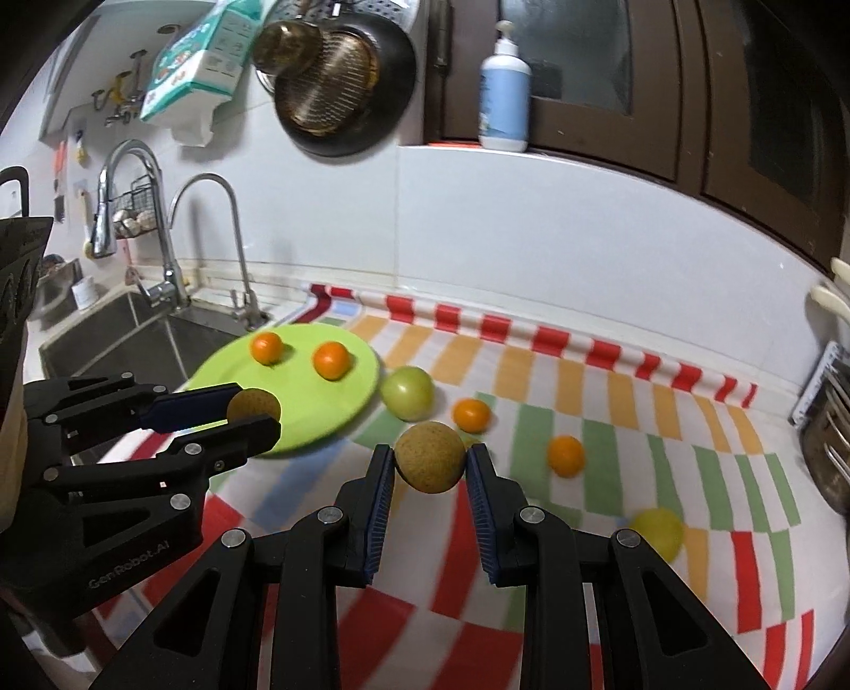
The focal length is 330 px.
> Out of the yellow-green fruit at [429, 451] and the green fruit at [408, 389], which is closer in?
The yellow-green fruit
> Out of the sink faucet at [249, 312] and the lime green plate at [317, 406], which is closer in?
The lime green plate
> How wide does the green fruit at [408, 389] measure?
About 4.8 cm
